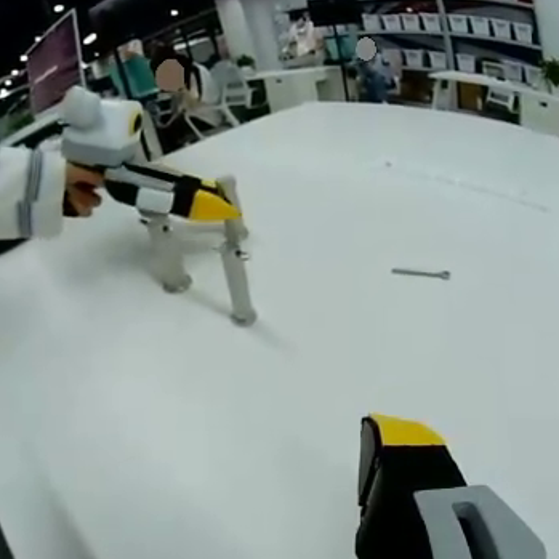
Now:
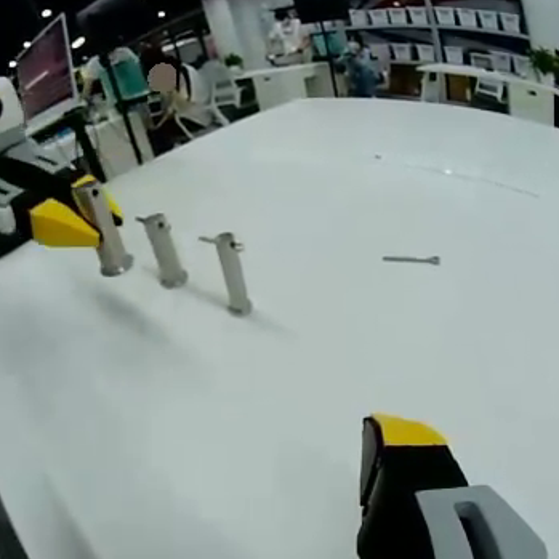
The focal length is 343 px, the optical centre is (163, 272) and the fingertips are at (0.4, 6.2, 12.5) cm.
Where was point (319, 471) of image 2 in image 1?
[320, 475]
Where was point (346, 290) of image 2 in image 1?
[352, 303]
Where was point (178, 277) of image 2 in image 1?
[181, 282]
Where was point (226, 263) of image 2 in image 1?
[231, 271]
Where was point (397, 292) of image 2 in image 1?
[403, 304]
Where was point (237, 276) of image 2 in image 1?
[242, 285]
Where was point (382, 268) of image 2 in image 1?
[389, 280]
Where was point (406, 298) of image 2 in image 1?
[412, 313]
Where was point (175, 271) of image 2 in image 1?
[178, 276]
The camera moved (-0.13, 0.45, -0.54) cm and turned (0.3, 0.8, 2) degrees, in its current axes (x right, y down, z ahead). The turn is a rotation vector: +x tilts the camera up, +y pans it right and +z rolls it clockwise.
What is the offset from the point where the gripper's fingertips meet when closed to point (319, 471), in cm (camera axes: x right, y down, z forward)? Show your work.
Match in image 1: (320, 475)
Lens distortion: too large to triangulate
Depth by eye ≈ 13.4 cm
Right of the camera ≈ 7.6 cm
Down from the camera ≈ 9.7 cm
From the fingertips = (right, down, depth) - fingertips = (7.6, 9.7, 13.4) - (0.4, 6.2, 12.5) = (7.2, 3.5, 0.9) cm
Between the fingers? no
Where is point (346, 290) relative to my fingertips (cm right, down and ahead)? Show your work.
Match in image 1: (352, 303)
Lens distortion: too large to triangulate
Depth by eye ≈ 23.1 cm
Right of the camera ≈ 13.8 cm
Down from the camera ≈ 1.3 cm
From the fingertips = (right, down, depth) - fingertips = (13.8, 1.3, 23.1) - (0.4, 6.2, 12.5) = (13.4, -4.9, 10.6) cm
Between the fingers? no
